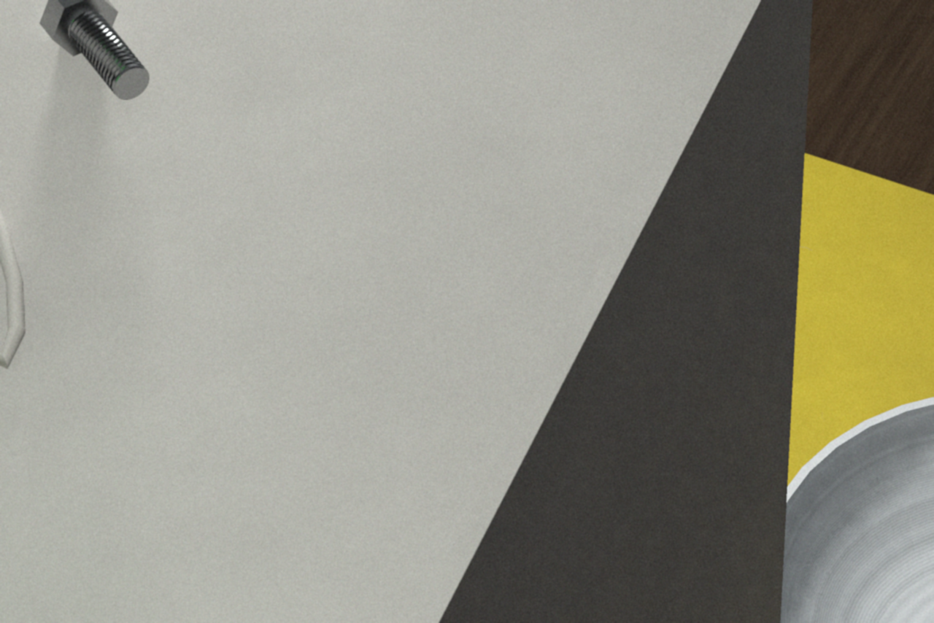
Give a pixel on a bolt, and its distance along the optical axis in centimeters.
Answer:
(96, 42), 57.5 centimeters

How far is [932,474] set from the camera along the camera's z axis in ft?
3.414

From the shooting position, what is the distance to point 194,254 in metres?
0.547

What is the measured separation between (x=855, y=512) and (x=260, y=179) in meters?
0.511

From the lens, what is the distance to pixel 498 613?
520mm

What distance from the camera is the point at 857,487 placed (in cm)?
103.1

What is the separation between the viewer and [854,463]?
102.8 centimetres

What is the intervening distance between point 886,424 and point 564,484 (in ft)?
1.654

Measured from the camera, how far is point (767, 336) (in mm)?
678

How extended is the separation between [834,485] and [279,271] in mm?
511

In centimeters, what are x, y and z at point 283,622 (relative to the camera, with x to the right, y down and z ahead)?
(-3.0, 5.1, 48.8)

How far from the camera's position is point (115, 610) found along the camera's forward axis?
19.35 inches

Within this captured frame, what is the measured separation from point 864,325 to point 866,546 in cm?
12.2

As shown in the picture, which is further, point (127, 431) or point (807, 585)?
point (807, 585)

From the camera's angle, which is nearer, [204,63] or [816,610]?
[204,63]

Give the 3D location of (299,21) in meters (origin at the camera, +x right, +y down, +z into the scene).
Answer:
(-0.033, -0.057, 0.590)

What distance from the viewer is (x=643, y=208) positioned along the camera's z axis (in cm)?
55.0

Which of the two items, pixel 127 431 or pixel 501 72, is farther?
pixel 501 72
